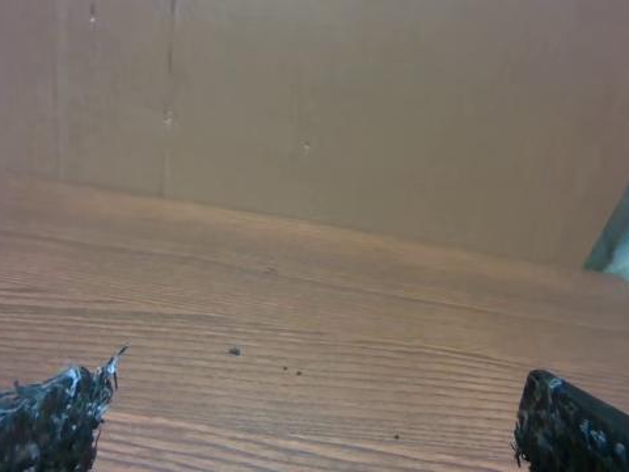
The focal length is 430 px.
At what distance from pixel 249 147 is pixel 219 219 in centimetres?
10.9

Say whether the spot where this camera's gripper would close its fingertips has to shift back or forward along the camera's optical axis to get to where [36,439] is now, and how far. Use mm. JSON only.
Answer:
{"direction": "back", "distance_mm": 22}

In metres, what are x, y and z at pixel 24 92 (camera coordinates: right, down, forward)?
(-0.387, -0.191, 0.563)

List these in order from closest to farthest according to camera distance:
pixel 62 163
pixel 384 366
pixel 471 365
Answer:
pixel 384 366, pixel 471 365, pixel 62 163

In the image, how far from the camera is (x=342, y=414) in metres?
0.324

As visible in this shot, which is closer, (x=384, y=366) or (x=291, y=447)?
(x=291, y=447)

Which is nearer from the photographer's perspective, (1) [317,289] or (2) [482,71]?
(1) [317,289]

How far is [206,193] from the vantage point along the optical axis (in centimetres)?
62.3

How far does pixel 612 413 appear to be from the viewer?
71 millimetres

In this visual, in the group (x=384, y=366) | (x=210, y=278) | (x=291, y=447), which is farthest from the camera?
(x=210, y=278)

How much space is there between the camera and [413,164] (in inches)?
23.97

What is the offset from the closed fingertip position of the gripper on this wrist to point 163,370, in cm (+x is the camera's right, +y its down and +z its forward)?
(-11.8, 7.0, 23.6)

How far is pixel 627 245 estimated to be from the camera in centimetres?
66.8

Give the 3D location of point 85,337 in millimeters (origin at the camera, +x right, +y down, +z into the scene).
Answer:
(-187, 83, 347)

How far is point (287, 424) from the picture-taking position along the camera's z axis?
30.8 centimetres

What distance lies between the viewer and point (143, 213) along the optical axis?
22.19 inches

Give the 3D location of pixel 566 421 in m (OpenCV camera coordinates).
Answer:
(0.047, 0.035, 0.079)

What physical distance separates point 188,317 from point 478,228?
0.459m

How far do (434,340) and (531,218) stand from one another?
1.074ft

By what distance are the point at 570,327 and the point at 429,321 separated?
0.627 ft

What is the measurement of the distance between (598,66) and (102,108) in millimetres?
665

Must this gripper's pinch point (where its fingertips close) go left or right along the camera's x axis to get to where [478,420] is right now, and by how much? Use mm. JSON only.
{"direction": "right", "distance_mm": 133}

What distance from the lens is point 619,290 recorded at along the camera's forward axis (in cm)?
63.4

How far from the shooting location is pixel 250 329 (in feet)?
1.290

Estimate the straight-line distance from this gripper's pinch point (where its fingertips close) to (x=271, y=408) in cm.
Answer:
24.3

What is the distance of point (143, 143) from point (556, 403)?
60.6 centimetres
